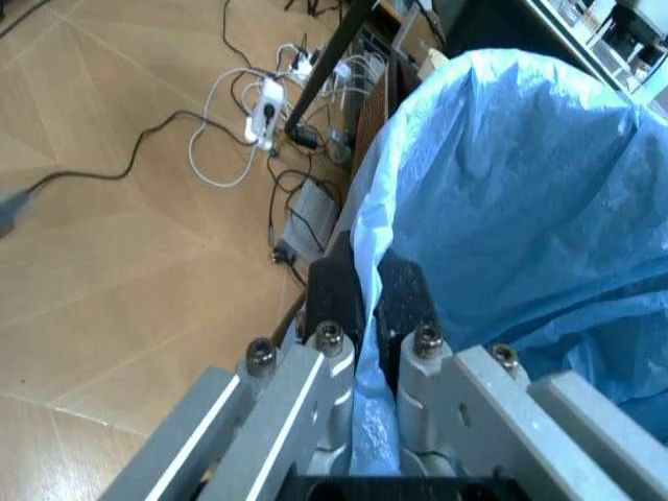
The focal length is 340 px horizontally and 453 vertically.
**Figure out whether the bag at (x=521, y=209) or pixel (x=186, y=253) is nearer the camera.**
the bag at (x=521, y=209)

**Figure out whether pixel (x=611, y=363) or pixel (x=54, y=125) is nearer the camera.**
pixel (x=611, y=363)

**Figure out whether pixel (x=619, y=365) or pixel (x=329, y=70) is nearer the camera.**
pixel (x=619, y=365)

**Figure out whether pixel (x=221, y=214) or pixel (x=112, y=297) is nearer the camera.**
pixel (x=112, y=297)

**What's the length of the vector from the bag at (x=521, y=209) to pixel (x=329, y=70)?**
around 93cm

